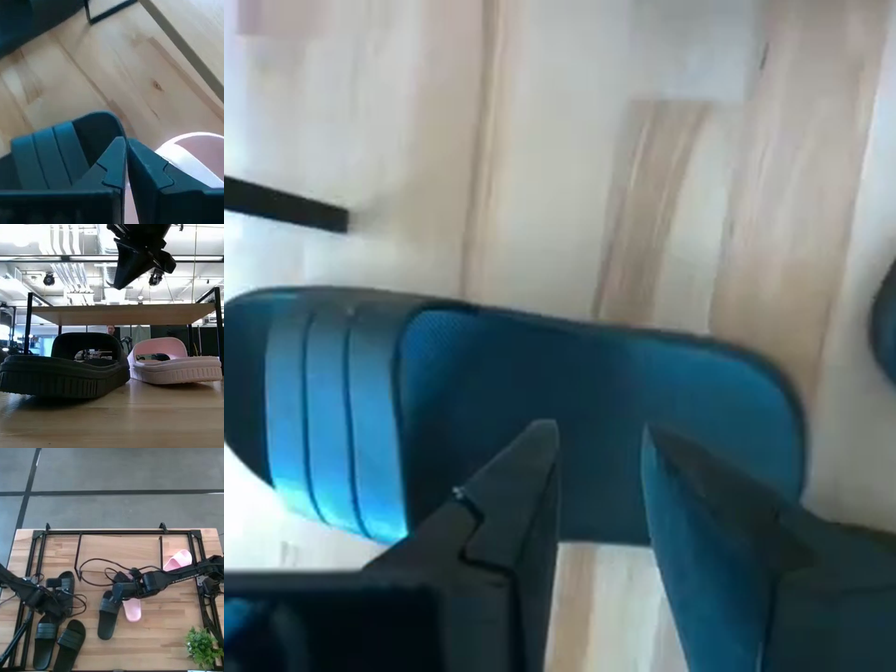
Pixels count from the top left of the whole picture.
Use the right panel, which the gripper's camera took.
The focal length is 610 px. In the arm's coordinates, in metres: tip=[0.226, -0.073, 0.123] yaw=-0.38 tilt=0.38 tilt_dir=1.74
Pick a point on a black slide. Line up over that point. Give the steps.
Black slide: pixel (486, 421)
Spot straight below the gripper: (640, 386)
Error right in the picture: about -0.059 m
Error up in the picture: about -0.015 m
Picture right, in the arm's axes = (cos(yaw), sin(yaw)) = (cos(-0.38), sin(-0.38)) = (0.929, -0.371)
Picture up, in the arm's axes = (-sin(yaw), cos(yaw)) = (0.371, 0.929)
Move = error right * picture right + error up * picture up = -0.059 * (0.929, -0.371) + (-0.015) * (0.371, 0.929) = (-0.060, 0.008) m
New position = tip + move = (0.226, -0.073) + (-0.060, 0.008) = (0.166, -0.065) m
Distance to move = sqrt((-0.060)^2 + 0.008^2) = 0.061 m
Lined up already (within 0.02 m)? 0.061 >= 0.02, so no
